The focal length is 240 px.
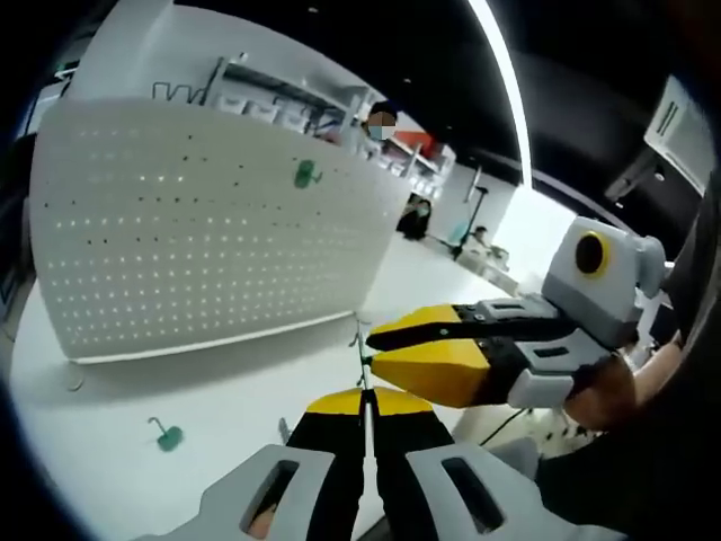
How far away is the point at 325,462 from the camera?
5.0 cm

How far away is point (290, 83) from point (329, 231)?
7.291ft

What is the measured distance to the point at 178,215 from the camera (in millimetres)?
224

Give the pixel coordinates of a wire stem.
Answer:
(165, 436)

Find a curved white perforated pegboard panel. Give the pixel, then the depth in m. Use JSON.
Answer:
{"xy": [192, 248], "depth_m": 0.260}

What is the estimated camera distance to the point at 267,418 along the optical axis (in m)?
0.285

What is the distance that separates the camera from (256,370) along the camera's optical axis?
1.172 feet

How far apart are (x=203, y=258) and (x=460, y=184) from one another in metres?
5.774

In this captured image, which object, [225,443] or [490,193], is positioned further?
[490,193]

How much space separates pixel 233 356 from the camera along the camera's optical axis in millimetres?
361

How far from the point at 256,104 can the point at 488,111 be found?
3.114m

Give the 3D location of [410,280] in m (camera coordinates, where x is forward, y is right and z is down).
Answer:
(1.074, 0.210, 0.020)

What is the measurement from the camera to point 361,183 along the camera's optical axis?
420 millimetres

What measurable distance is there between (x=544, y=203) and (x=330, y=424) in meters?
5.985

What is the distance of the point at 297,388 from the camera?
362mm

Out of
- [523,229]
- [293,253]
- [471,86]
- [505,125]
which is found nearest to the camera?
[293,253]

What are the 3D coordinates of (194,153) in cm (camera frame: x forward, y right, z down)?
(20.0, -19.8, -14.2)

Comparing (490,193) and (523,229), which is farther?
(490,193)

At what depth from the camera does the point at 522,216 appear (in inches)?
175.10

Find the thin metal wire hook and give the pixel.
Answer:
(364,360)
